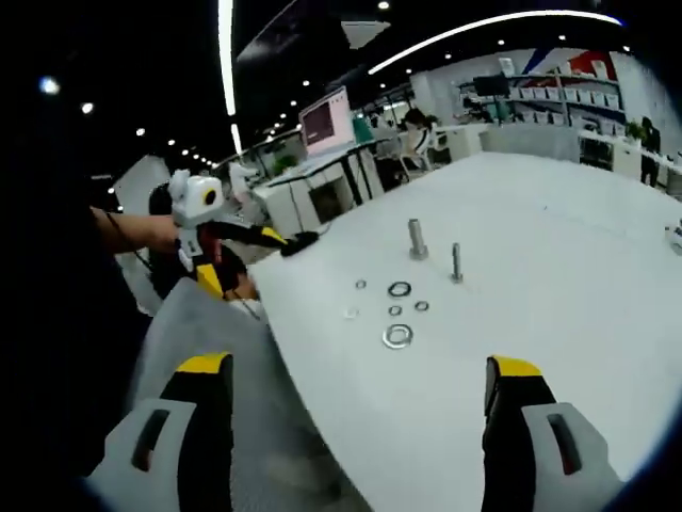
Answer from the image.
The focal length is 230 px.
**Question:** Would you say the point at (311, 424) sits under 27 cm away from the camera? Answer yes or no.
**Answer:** Yes.

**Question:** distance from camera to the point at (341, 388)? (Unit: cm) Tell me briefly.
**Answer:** The depth of the point at (341, 388) is 21 cm.

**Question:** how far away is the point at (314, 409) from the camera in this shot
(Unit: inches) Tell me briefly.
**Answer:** The point at (314, 409) has a depth from the camera of 8 in.

